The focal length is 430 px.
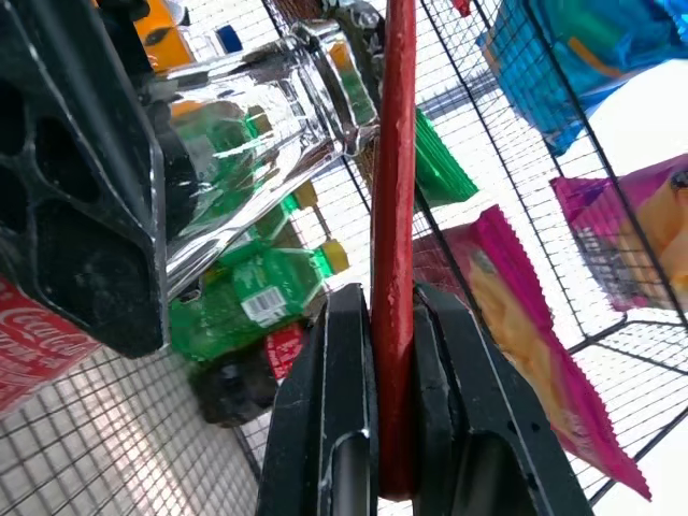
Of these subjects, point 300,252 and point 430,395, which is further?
point 300,252

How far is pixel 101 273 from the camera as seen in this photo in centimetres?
6.3

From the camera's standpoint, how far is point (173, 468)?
0.854ft

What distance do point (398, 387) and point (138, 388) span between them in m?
0.249

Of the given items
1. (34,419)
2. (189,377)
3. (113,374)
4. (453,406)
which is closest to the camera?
(453,406)

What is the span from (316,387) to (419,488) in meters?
0.022

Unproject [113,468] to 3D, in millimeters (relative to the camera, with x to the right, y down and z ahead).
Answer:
(-114, 106, 208)

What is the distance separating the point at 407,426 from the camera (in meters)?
0.066

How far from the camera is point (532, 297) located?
20.7 centimetres

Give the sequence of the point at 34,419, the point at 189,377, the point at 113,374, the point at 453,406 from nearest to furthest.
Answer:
1. the point at 453,406
2. the point at 34,419
3. the point at 113,374
4. the point at 189,377

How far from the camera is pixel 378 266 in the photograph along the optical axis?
0.071 meters

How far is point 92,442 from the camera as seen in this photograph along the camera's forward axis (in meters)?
0.203

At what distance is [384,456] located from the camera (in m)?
0.065

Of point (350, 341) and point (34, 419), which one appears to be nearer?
point (350, 341)

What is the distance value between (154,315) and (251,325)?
0.291m

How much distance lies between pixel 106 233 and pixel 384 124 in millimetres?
48

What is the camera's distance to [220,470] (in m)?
0.323

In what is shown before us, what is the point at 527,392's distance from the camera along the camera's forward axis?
0.211ft

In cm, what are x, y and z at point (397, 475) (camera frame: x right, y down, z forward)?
(0.9, 3.4, 6.5)

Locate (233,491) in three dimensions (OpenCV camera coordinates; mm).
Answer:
(-84, 183, 324)

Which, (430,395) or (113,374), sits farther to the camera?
(113,374)

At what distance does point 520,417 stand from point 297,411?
0.033 metres

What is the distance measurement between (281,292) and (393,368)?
289 mm
